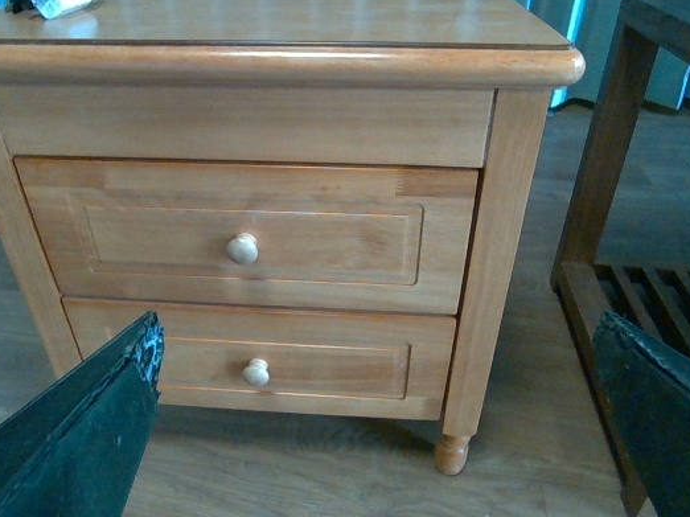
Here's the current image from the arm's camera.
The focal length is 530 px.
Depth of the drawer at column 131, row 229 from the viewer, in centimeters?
Roughly 44.4 cm.
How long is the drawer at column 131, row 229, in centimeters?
Roughly 36.3 cm.
